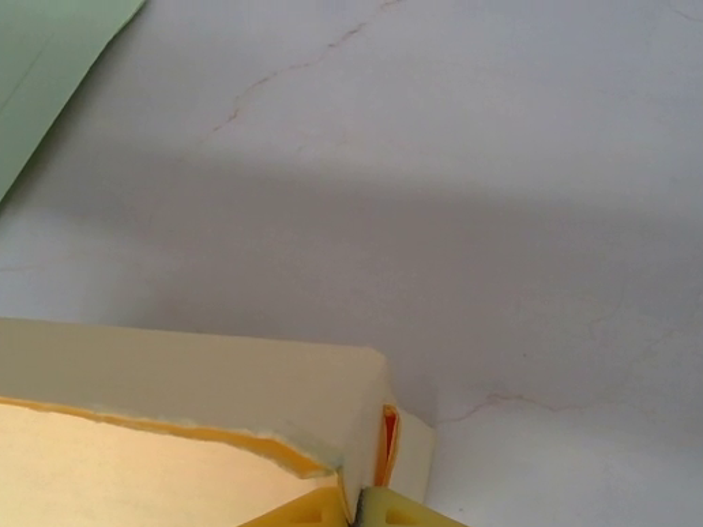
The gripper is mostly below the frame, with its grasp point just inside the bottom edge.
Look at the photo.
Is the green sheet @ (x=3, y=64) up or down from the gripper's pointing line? Shift up.
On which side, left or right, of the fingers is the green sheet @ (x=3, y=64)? Confirmed: left.
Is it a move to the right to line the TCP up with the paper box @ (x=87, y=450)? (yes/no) no
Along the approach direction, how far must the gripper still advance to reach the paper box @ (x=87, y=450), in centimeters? 1.5 cm.
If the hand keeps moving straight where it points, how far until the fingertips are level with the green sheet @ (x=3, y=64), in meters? 0.230 m or so.
